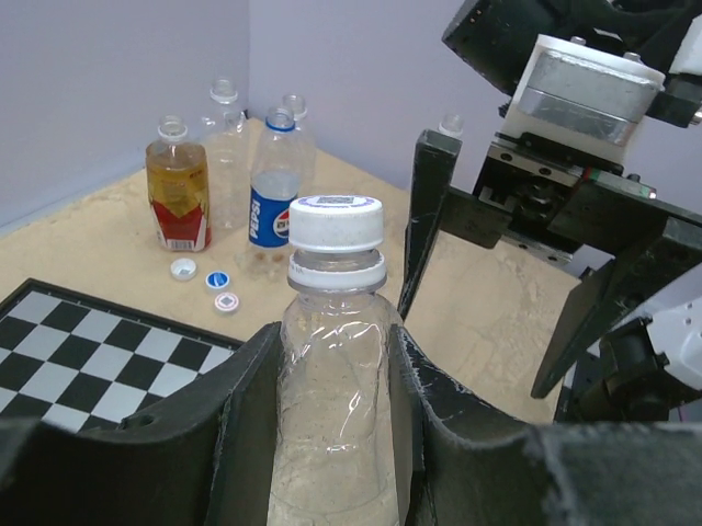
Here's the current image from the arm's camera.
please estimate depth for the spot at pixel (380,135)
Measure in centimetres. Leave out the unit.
78.1
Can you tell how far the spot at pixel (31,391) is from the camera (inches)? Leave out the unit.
15.6
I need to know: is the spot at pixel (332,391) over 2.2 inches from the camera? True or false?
True.
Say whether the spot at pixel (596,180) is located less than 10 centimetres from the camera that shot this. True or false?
False.
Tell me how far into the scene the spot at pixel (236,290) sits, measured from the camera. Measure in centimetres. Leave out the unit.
55.3
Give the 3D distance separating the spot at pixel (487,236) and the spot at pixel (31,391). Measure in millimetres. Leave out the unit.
431
